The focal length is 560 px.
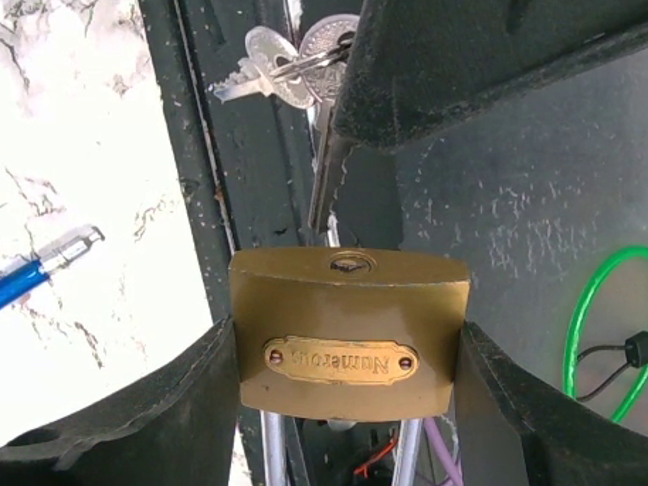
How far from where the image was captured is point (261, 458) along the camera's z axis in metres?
0.39

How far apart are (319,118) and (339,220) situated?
0.07 metres

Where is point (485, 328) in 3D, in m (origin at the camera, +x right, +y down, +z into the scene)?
(0.141, 0.074, 0.471)

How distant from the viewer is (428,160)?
0.41 m

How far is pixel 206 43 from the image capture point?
32.3cm

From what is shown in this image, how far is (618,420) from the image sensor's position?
1.941ft

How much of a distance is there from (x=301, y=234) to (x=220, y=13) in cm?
13.9

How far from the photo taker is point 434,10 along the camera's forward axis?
85 mm

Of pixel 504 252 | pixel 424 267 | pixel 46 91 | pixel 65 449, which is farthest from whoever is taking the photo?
pixel 504 252

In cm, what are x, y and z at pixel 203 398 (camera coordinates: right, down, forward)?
(-2.2, 2.9, 10.4)

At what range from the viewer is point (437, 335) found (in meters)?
0.13

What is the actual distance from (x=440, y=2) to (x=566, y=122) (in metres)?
0.45

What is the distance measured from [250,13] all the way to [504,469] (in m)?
0.31

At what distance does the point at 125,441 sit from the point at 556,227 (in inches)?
19.21

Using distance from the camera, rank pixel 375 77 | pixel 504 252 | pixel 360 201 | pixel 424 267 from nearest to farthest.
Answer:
pixel 375 77 → pixel 424 267 → pixel 360 201 → pixel 504 252

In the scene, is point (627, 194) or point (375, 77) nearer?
point (375, 77)

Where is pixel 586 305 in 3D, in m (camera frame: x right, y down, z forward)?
(0.261, 0.062, 0.527)

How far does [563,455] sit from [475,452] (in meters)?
0.05

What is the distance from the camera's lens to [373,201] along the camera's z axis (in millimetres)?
391

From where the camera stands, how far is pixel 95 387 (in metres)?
0.32

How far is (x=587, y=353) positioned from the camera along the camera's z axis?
1.807 ft

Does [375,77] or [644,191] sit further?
[644,191]

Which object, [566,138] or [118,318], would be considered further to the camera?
[566,138]
